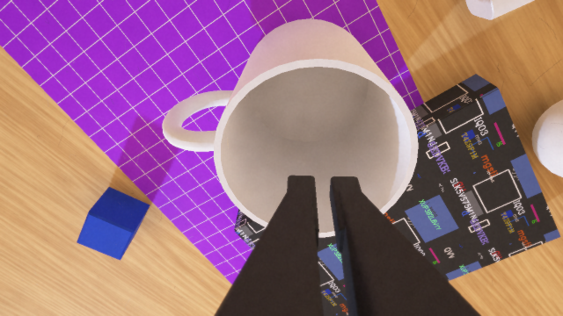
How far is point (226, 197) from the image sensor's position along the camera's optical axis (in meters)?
0.299

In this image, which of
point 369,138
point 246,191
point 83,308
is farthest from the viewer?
point 83,308

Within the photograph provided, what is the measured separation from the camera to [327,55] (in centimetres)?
14.1

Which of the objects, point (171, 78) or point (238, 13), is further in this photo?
point (171, 78)

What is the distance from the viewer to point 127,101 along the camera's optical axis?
0.855 ft

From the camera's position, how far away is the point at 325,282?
0.987 ft

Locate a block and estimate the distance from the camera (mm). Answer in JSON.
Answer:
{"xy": [113, 223], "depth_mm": 272}

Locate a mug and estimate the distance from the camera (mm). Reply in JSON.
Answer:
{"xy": [304, 123], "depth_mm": 260}

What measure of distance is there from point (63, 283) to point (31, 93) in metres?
0.203

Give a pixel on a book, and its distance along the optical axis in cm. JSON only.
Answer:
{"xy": [454, 192], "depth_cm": 25.3}

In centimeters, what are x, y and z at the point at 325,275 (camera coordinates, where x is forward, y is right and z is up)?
(29.7, 3.7, -9.8)

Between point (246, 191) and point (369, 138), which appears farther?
point (369, 138)

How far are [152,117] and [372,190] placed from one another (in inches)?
6.75

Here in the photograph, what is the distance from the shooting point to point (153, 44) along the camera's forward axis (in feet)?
0.787

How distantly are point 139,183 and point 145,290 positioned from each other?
5.20 inches

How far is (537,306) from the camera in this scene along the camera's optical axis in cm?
35.1

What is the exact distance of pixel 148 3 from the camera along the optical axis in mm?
228

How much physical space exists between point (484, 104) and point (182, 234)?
25.9cm

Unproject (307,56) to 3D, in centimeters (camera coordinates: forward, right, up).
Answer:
(14.0, 1.0, 4.0)

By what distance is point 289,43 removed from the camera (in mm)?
169
